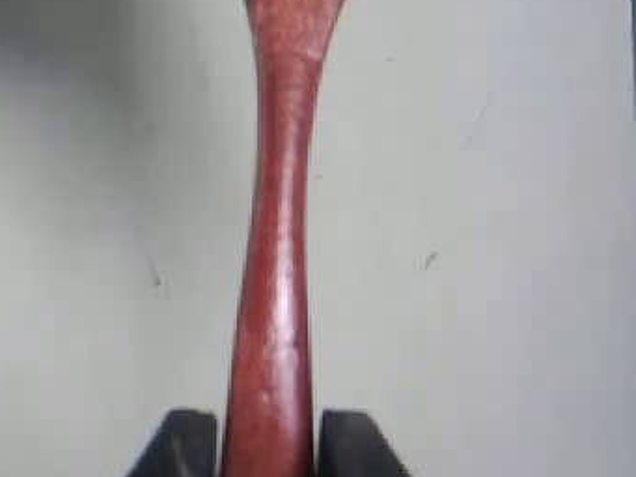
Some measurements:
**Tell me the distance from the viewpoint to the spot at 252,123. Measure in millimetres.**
That's 288 mm.

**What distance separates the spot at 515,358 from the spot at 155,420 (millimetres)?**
Approximately 226 mm.

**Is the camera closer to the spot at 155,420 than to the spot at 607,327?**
yes

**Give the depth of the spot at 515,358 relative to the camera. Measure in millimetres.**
Its depth is about 455 mm.

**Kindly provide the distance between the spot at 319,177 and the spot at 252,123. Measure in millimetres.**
My estimate is 39 mm.

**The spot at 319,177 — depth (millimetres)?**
Around 317 mm.

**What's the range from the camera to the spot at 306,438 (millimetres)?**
Looks like 106 mm.

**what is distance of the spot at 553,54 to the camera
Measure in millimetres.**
It's roughly 422 mm from the lens.

